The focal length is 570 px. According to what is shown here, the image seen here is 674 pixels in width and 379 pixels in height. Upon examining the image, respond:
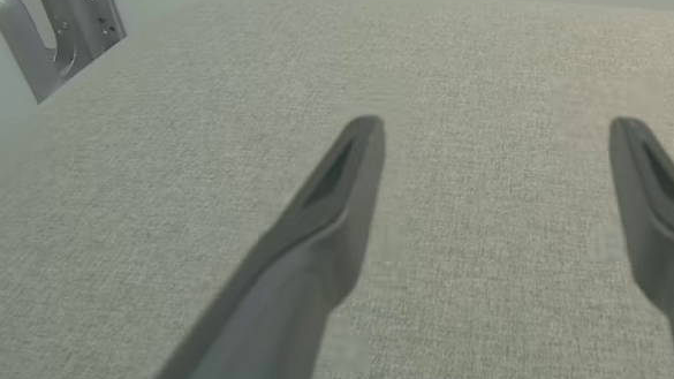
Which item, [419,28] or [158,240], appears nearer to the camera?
[158,240]

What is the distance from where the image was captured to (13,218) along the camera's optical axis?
313 mm

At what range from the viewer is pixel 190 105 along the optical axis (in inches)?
14.17

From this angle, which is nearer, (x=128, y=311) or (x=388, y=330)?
(x=388, y=330)

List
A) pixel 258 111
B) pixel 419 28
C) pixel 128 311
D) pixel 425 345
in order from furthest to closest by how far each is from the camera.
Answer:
pixel 419 28 > pixel 258 111 > pixel 128 311 > pixel 425 345

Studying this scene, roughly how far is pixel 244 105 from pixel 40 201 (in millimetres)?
109

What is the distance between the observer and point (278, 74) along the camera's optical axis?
37.1 centimetres

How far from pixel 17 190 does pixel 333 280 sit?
0.290m

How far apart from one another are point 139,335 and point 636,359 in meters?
0.190

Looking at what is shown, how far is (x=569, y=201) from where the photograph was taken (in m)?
0.253

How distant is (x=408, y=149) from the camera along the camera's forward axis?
0.297 metres

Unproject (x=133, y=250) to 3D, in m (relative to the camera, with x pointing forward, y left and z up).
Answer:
(0.280, 0.087, -0.025)

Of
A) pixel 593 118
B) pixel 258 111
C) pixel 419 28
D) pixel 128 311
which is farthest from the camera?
pixel 419 28

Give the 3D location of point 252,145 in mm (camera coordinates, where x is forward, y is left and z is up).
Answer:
(319, 43, 24)

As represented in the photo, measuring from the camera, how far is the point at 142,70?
16.05 inches

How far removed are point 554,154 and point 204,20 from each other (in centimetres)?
30.5

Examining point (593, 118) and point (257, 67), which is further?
point (257, 67)

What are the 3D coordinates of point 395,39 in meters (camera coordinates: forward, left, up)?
(0.389, -0.040, 0.105)

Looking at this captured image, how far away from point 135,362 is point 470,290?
12.9cm

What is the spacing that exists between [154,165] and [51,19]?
696 mm

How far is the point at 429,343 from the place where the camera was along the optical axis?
0.221 metres

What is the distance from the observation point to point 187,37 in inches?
17.26

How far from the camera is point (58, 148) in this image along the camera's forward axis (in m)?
0.355
